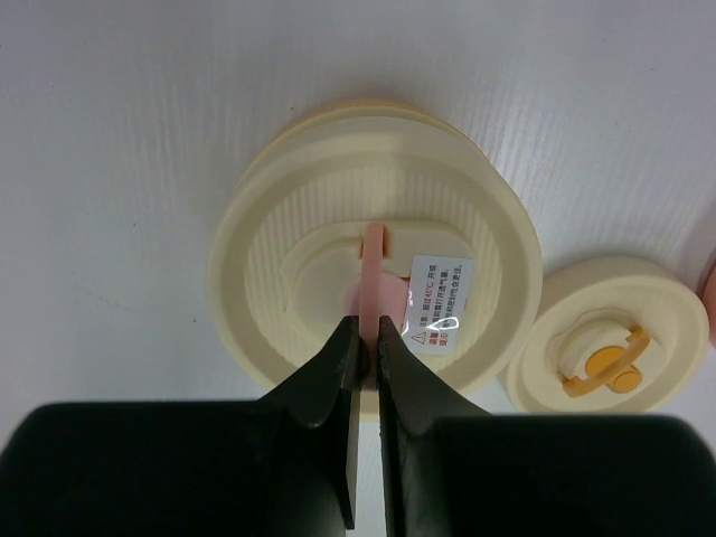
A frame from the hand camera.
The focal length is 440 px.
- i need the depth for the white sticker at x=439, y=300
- 6.1 inches
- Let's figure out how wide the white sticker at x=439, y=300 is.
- 0.8 inches
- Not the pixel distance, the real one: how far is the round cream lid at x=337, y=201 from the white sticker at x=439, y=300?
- 1.9 inches
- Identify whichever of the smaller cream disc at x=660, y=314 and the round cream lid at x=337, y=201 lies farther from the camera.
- the smaller cream disc
